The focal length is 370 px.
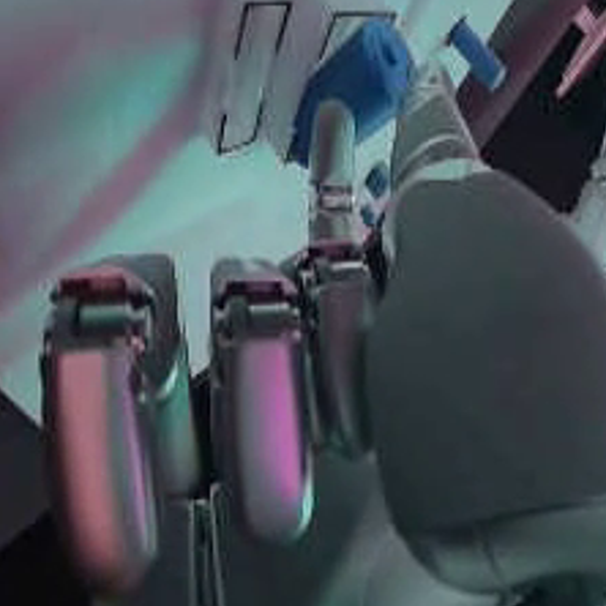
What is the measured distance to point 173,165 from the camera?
0.148 metres

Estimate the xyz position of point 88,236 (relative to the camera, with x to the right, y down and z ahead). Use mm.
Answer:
(-90, -18, 142)

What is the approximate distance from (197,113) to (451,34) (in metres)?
0.173

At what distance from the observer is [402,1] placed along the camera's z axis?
0.510ft

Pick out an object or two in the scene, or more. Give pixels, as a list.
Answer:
- block [358, 75]

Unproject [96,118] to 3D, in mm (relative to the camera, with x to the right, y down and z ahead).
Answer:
(-70, -44, 107)

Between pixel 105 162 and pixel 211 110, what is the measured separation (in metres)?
0.043

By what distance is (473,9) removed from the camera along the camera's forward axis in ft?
0.663

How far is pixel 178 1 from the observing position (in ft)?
0.311

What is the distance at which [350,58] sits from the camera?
0.391 feet

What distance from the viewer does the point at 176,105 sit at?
12.6 cm

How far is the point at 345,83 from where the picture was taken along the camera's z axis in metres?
0.125

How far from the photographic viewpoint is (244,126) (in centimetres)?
14.1

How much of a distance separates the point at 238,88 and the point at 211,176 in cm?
5.3

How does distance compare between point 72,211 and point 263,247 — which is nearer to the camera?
point 72,211

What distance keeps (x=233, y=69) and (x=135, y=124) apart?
0.039 m
